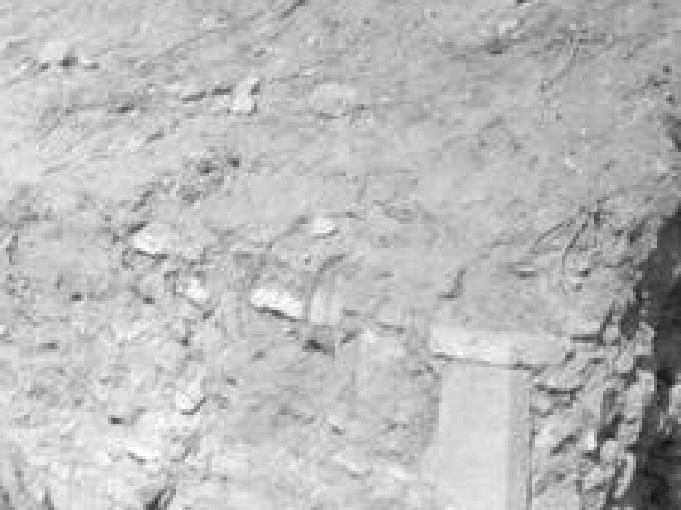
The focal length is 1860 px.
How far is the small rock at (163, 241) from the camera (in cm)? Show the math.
Opposite edges: (129, 243), (195, 246)
Physical size ≈ 21.2 cm
Size in pixels = √((195 − 129)² + (246 − 243)²) = 66 px
Depth = focal length × physical size / size in pixels = 1860 × 21.2 / 66 = 597.5 cm
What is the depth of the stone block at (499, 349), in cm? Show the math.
Opposite edges: (428, 340), (569, 351)
Physical size ≈ 40.6 cm
Size in pixels = √((569 − 428)² + (351 − 340)²) = 141 px
Depth = focal length × physical size / size in pixels = 1860 × 40.6 / 141 = 535.6 cm
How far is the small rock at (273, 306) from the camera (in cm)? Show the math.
Opposite edges: (249, 296), (305, 310)
Physical size ≈ 17.6 cm
Size in pixels = √((305 − 249)² + (310 − 296)²) = 58 px
Depth = focal length × physical size / size in pixels = 1860 × 17.6 / 58 = 564.4 cm
